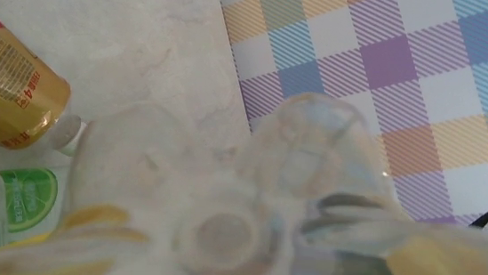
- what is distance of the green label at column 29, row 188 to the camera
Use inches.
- 8.8 in.
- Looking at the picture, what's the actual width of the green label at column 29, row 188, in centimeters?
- 3.1 cm.
